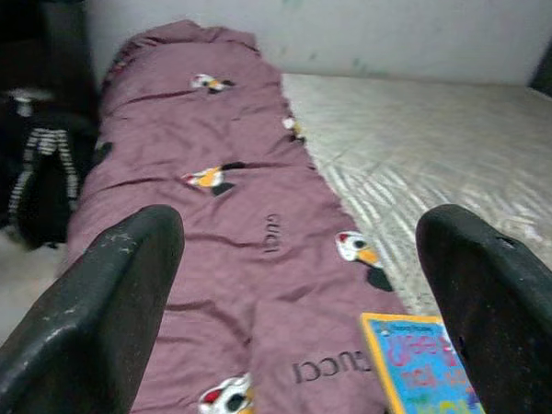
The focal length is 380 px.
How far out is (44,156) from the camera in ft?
3.166

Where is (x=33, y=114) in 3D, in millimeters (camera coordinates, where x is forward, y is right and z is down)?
(981, -638, -244)

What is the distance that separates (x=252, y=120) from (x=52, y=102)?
20.98 inches

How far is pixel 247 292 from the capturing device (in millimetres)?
519

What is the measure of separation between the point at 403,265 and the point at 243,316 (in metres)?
0.308

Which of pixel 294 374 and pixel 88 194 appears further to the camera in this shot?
pixel 88 194

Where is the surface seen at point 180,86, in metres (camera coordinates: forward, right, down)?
(1.037, -0.264, -0.336)

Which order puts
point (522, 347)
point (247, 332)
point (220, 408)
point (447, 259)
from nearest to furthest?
point (522, 347) < point (447, 259) < point (220, 408) < point (247, 332)

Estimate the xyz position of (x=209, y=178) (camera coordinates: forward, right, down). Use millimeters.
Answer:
(739, -131, -57)

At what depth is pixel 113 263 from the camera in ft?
0.221

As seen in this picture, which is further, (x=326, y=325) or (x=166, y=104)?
(x=166, y=104)

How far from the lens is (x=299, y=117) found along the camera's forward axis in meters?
1.082

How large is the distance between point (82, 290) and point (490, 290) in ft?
0.236

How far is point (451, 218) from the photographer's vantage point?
3.47 inches

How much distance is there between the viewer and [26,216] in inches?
40.14

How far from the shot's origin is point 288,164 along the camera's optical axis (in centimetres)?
81.4

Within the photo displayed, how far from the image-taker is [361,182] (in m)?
0.834

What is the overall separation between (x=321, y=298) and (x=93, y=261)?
48.4cm

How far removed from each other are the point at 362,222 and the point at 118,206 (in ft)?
1.477

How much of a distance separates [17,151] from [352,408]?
1063 millimetres

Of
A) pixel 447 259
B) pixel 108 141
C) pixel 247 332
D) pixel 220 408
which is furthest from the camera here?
pixel 108 141

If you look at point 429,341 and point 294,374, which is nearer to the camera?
point 294,374

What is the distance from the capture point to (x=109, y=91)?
104.8cm
